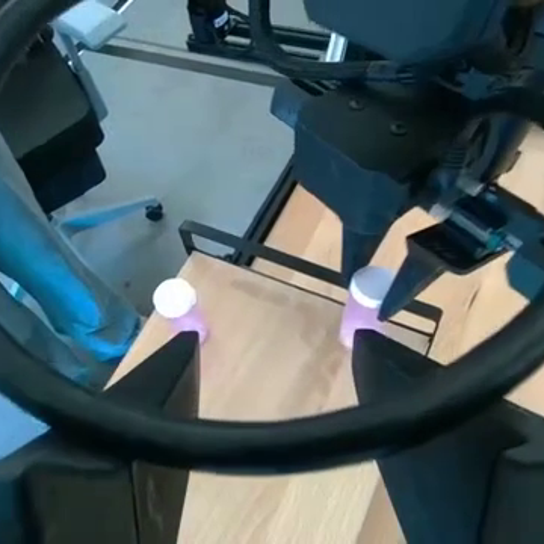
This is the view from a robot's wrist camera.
How far would my fingertips travel in a straight line to get to the pink bottle @ [174, 295]?
(A) 21.6 cm (B) 11.1 cm
A
